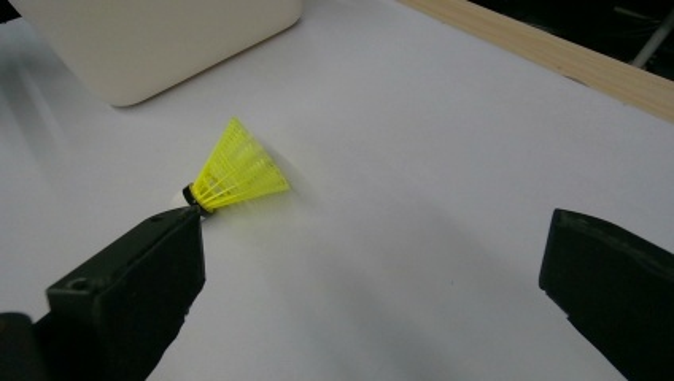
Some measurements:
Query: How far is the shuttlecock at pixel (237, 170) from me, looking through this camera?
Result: 0.229 m.
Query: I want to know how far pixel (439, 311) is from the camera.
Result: 0.208 m.
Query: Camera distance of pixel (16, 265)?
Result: 0.246 m.
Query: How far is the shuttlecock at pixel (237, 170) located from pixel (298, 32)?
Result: 0.239 m.
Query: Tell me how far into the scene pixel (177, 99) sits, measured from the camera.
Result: 0.341 m.
